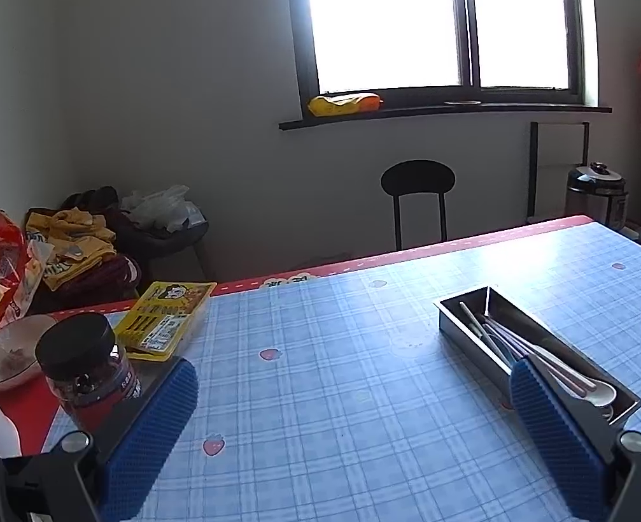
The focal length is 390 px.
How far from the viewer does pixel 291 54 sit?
1.207m

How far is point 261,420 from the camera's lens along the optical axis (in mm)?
406

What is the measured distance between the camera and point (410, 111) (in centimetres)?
131.3

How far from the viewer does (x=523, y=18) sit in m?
1.358

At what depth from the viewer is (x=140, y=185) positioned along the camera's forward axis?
1.273 metres

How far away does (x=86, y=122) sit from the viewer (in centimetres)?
115.1

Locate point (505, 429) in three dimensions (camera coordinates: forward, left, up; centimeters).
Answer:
(34.0, -18.3, -17.3)

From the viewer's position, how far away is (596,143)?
4.911 ft

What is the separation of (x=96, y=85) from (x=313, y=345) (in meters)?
1.214

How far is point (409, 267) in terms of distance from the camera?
681 mm

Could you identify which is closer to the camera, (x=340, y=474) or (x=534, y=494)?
(x=534, y=494)

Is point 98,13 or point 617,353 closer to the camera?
point 617,353

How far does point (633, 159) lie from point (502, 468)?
2075 millimetres

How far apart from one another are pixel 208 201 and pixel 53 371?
1089 mm

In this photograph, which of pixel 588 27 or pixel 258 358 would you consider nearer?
pixel 258 358

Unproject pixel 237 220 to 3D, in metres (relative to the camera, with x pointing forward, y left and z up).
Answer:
(1.382, 0.300, 0.145)

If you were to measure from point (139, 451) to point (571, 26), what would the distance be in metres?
2.165

